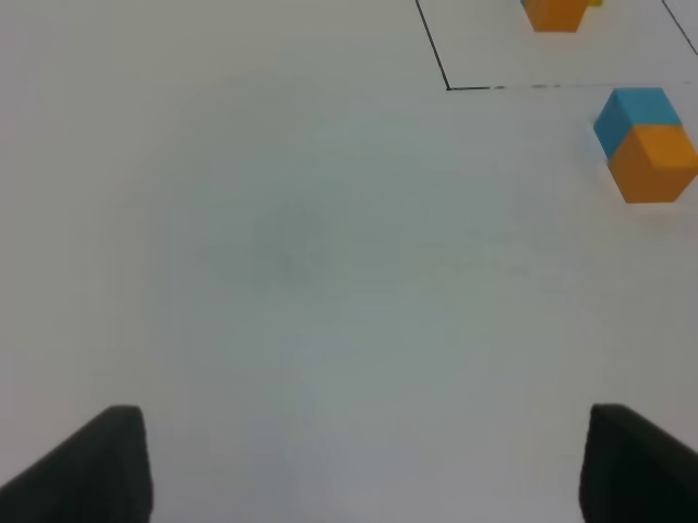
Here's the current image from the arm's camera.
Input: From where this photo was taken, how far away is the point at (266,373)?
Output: The camera is 37.0 cm from the point at (266,373).
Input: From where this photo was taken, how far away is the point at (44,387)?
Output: The camera is 35.1 cm from the point at (44,387).
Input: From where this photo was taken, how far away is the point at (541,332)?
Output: The camera is 40.6 cm from the point at (541,332).
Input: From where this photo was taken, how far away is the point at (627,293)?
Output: The camera is 42.9 cm from the point at (627,293).
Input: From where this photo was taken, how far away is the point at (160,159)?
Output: The camera is 45.0 cm from the point at (160,159).
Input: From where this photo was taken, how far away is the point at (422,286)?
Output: The camera is 41.5 cm from the point at (422,286).
